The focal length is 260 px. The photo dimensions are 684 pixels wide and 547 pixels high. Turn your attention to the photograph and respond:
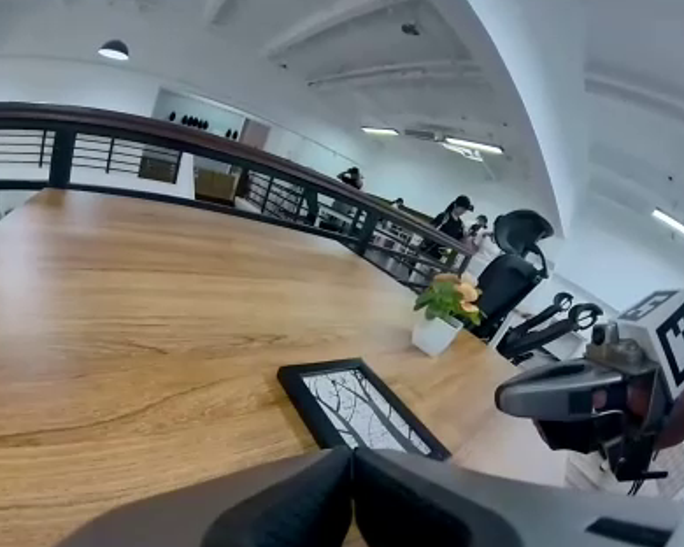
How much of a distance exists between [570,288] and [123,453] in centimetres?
582.8

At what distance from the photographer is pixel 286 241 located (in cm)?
77.5

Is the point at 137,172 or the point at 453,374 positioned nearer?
the point at 453,374

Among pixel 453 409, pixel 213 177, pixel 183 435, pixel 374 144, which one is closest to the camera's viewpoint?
pixel 183 435

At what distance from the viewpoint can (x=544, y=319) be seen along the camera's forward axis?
207.1cm

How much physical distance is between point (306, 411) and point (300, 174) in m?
0.971

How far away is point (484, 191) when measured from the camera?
195.92 inches

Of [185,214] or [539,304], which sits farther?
[539,304]

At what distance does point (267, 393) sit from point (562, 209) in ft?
15.196

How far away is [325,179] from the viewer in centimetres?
110.1

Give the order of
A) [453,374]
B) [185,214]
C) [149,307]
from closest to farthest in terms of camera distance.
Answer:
[149,307] → [453,374] → [185,214]

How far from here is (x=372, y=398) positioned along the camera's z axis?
24.9 centimetres

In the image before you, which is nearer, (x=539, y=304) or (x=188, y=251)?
(x=188, y=251)

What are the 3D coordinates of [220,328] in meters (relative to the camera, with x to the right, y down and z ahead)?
(-0.137, 0.059, 0.276)

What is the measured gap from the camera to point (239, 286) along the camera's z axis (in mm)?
388

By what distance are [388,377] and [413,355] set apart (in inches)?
4.13

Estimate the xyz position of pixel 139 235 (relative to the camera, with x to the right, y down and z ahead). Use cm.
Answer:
(-36.6, -8.1, 42.1)

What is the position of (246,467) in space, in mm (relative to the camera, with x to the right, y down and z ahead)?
(-66, 128, 142)

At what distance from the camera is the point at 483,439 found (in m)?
0.259

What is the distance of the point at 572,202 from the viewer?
3.534 metres

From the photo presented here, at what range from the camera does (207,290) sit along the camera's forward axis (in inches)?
13.49

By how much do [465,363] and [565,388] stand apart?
329mm

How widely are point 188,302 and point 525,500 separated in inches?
13.72
